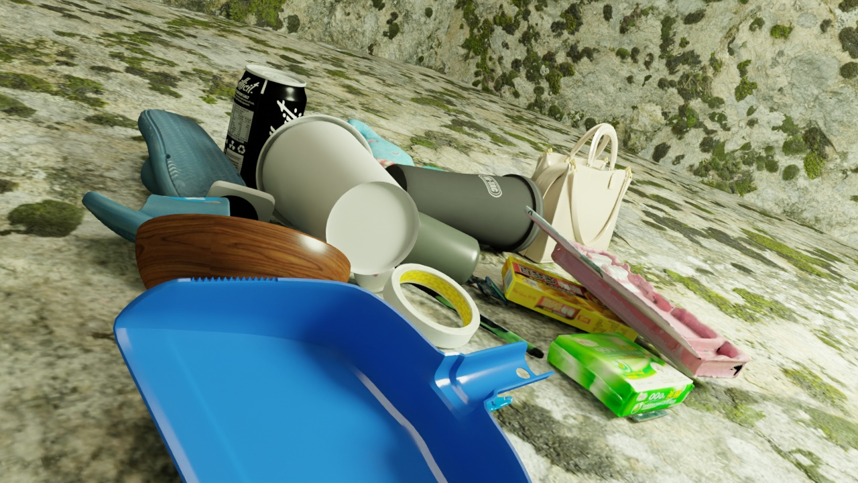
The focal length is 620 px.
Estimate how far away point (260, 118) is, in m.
0.689
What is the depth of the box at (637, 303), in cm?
66.5
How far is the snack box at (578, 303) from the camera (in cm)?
69.3
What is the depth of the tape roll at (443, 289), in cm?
57.0
